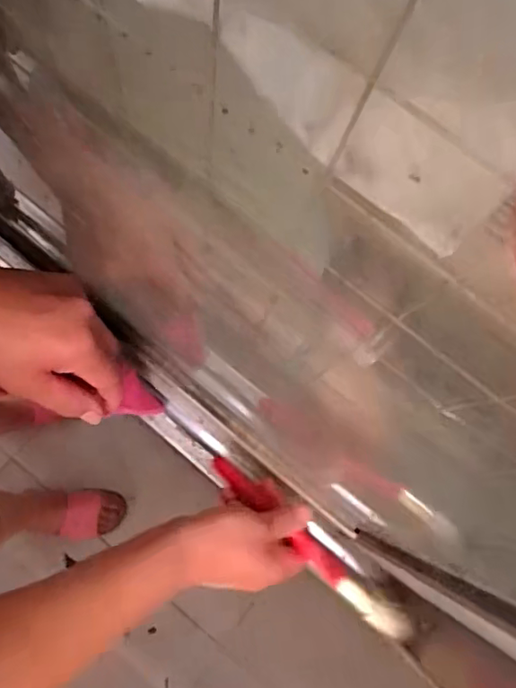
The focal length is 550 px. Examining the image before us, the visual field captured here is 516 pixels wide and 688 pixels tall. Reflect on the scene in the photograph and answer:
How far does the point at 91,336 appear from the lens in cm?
34.1

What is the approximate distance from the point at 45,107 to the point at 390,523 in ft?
1.418

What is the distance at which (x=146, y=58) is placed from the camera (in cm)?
35.6

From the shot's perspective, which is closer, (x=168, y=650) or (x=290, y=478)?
(x=290, y=478)

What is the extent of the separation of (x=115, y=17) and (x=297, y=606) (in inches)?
45.23

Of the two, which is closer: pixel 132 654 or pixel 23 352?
pixel 23 352

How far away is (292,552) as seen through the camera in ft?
1.514

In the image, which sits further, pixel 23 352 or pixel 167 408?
pixel 167 408

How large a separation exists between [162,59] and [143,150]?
0.281 feet

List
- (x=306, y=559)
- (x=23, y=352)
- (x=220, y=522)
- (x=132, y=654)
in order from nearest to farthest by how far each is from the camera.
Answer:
1. (x=23, y=352)
2. (x=220, y=522)
3. (x=306, y=559)
4. (x=132, y=654)

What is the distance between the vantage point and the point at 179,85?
37.3 centimetres

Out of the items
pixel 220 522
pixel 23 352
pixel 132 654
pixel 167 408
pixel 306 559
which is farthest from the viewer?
pixel 132 654

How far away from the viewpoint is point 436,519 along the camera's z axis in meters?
0.449

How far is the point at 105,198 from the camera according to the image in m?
0.462

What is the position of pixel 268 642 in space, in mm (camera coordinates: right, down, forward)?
(18, 595, 1173)

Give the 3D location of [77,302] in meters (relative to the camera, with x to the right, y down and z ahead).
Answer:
(-0.116, -0.028, 0.346)

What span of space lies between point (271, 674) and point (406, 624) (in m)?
0.846

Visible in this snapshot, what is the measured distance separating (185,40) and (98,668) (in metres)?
1.210

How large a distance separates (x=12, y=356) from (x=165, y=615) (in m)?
1.011

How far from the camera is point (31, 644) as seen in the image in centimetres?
33.5

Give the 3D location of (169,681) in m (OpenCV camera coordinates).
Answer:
(-0.183, 0.672, 1.171)

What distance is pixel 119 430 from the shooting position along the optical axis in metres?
1.245

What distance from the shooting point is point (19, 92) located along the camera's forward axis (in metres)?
0.381
